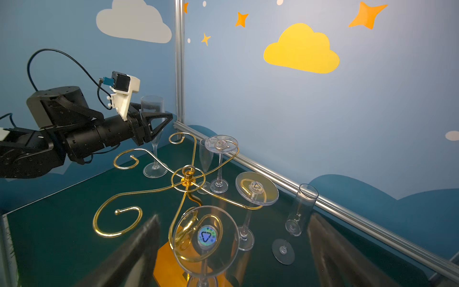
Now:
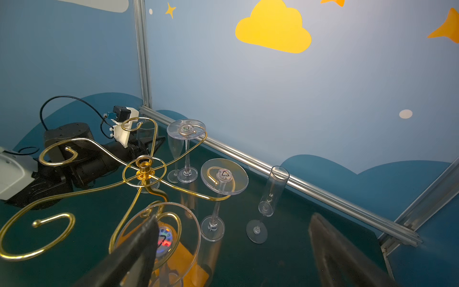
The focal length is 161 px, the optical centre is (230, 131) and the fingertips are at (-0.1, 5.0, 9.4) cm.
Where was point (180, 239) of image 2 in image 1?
[222, 238]
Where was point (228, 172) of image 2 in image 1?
[260, 185]
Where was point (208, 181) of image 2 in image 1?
[242, 191]
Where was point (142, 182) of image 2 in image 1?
[186, 188]
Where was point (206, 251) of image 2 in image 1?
[235, 263]
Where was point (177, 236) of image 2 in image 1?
[219, 234]
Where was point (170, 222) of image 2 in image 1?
[212, 223]
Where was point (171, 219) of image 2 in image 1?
[213, 221]
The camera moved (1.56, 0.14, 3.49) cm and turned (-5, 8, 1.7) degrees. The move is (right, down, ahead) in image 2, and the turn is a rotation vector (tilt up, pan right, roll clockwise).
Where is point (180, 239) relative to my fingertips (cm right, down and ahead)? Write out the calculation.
Match in image 1: (222, 238)
Lens distortion: small
With the camera's turn undone = (222, 238) rotated by (5, -8, -1.7) degrees = (203, 221)
Parallax in x = 203 - 180 = 23 px
Pixels from centre = 203 - 230 = -27 px
Depth = (focal length × move right - pixels from centre × move ahead) / parallax = (161 × 1.56 - (-27) × 3.49) / 23 = (251.16 - (-94.23)) / 23 = 345.39 / 23 = 15.0 cm
Right of the camera ≈ -4.7 cm
Down from the camera ≈ 9.5 cm
Offset = (right, down, depth) - fingertips = (-4.7, 9.5, 15.0) - (-0.1, 5.0, 9.4) = (-4.6, 4.5, 5.6) cm
Would closing now pinch that exact spot? no
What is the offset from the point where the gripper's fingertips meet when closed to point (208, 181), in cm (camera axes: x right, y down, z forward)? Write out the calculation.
Match in image 1: (242, 191)
Lens distortion: small
With the camera's turn undone = (242, 191) rotated by (5, -8, -1.7) degrees = (221, 175)
Parallax in x = 221 - 208 = 13 px
Pixels from centre = 221 - 230 = -9 px
Depth = (focal length × move right - pixels from centre × move ahead) / parallax = (161 × 1.56 - (-9) × 3.49) / 13 = (251.16 - (-31.41)) / 13 = 282.57 / 13 = 21.7 cm
Right of the camera ≈ -3.0 cm
Down from the camera ≈ 6.4 cm
Offset = (right, down, depth) - fingertips = (-3.0, 6.4, 21.7) - (-0.1, 5.0, 9.4) = (-2.9, 1.4, 12.3) cm
Would closing now pinch that exact spot? no
